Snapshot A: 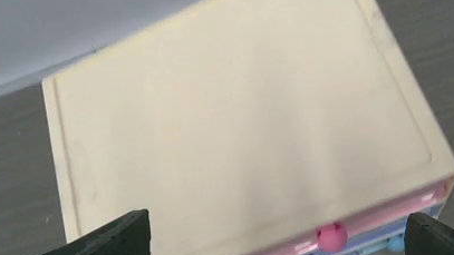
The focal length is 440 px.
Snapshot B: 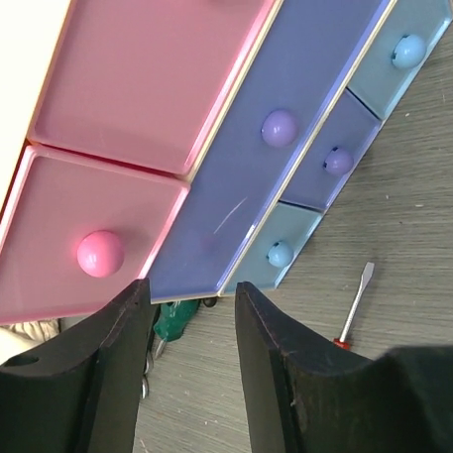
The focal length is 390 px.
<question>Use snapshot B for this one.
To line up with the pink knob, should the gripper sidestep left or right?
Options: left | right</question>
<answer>left</answer>
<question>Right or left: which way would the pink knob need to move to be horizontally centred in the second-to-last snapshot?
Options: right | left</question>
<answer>left</answer>
